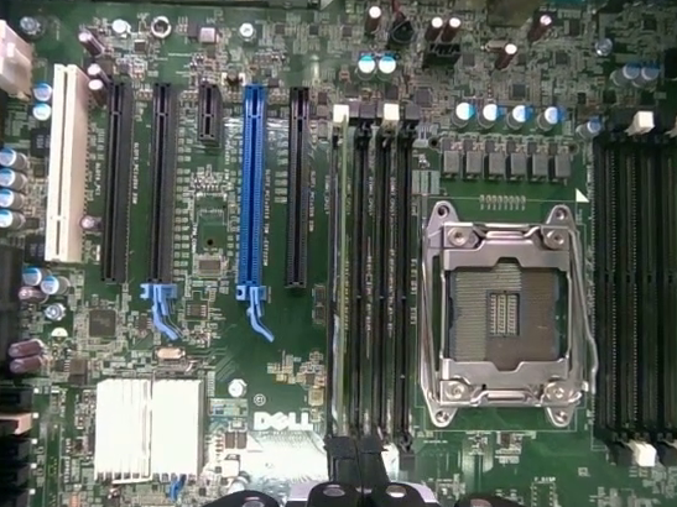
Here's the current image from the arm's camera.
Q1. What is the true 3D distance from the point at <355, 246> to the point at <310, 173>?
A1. 4.0cm

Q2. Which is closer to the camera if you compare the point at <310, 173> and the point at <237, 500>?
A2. the point at <237, 500>

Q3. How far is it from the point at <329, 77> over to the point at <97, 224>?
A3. 12.6cm

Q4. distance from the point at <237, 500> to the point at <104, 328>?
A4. 15.2cm

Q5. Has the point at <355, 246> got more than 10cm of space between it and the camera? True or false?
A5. true

